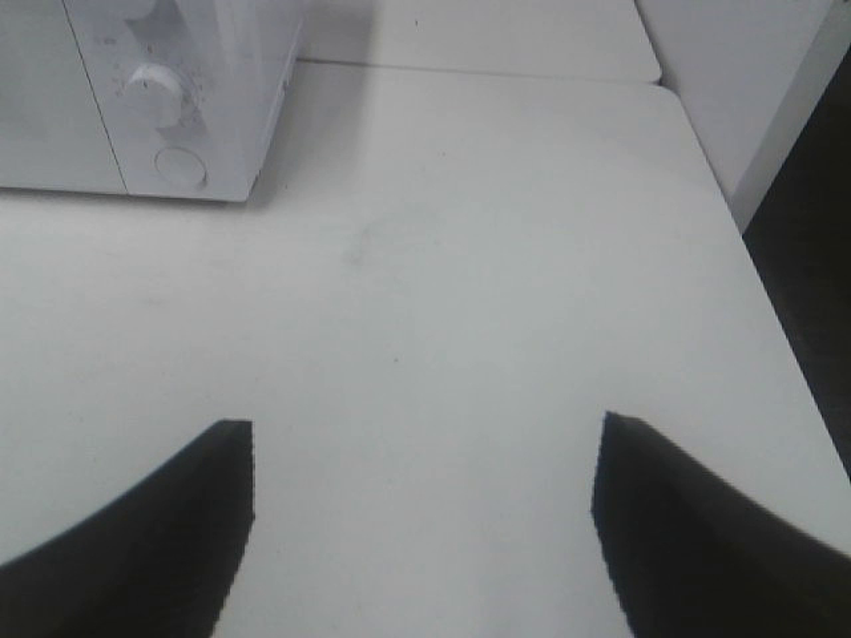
Input: Could you tell me how far to the left or right the round button near (181, 166) is from the fingers?
Output: 17.4 centimeters to the left
Input: How far forward, along the gripper's axis, is the round button near (181, 166) from the tips of the jaws?
Output: 40.1 centimeters
